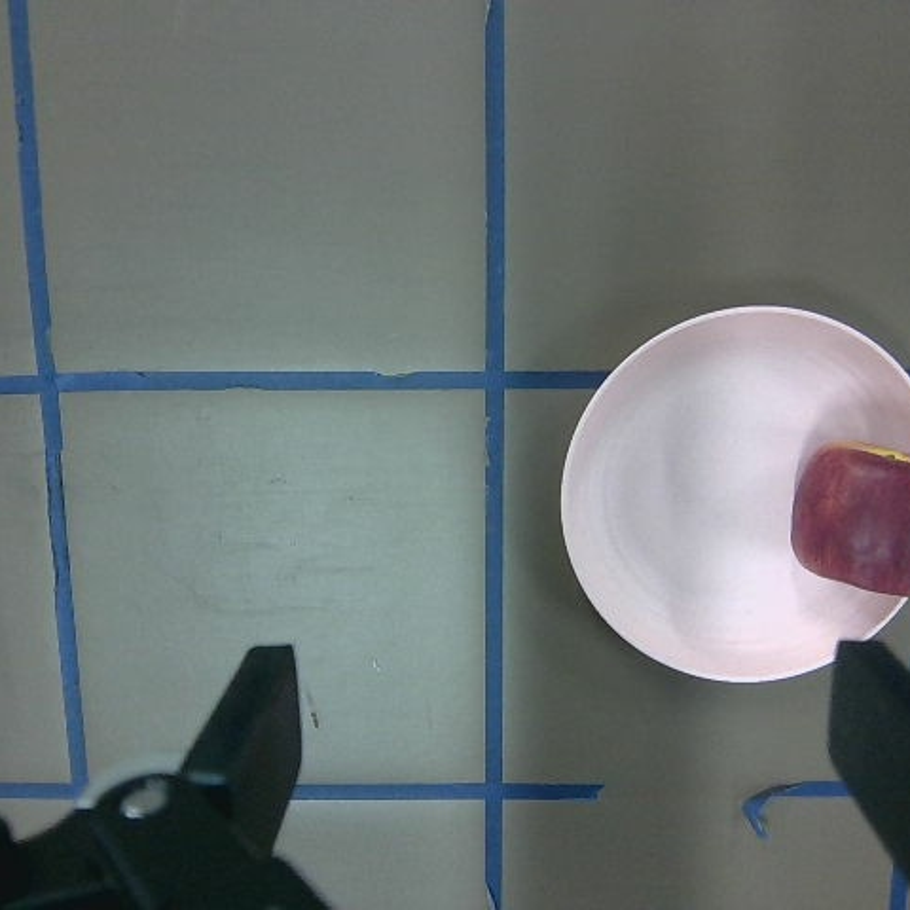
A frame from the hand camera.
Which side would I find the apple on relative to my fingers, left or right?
Right
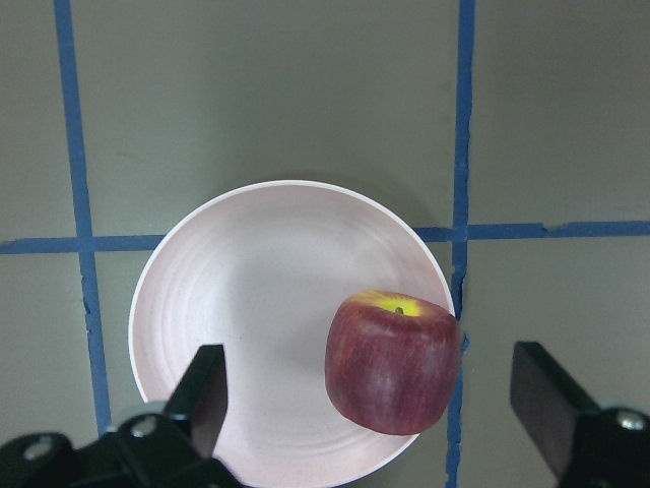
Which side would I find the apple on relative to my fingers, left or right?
Right
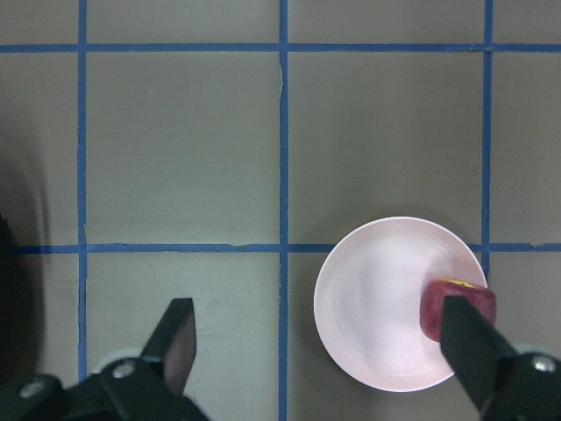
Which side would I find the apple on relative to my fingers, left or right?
Right
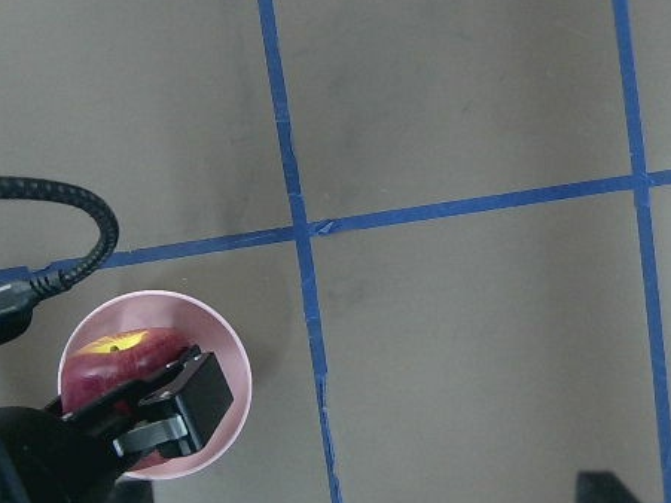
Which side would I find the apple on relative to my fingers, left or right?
Left
